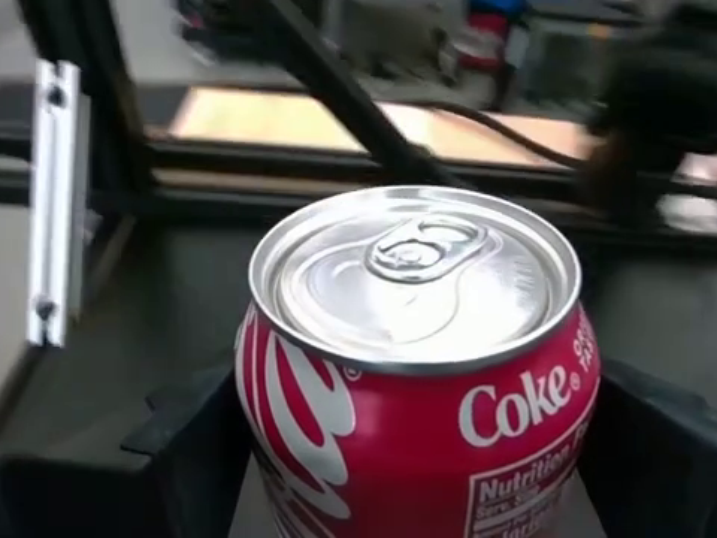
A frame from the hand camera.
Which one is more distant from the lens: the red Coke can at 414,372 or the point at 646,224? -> The point at 646,224.
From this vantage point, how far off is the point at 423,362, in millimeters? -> ~71 millimeters.
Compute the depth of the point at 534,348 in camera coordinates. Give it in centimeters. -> ~7.4 centimeters.
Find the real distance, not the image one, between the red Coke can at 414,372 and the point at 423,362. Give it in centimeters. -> ~0.2 centimeters.
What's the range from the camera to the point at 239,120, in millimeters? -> ~450 millimeters.
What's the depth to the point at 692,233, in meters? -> ~0.369 meters.
